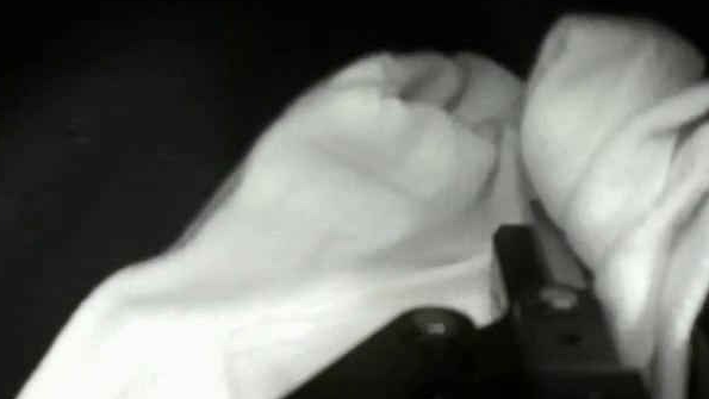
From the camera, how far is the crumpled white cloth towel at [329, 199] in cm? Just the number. 17.2
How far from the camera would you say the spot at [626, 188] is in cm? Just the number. 14.1
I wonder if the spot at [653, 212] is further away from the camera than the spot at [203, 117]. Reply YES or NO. NO
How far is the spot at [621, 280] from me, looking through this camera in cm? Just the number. 13.6
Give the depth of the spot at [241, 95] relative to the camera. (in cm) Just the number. 18.1
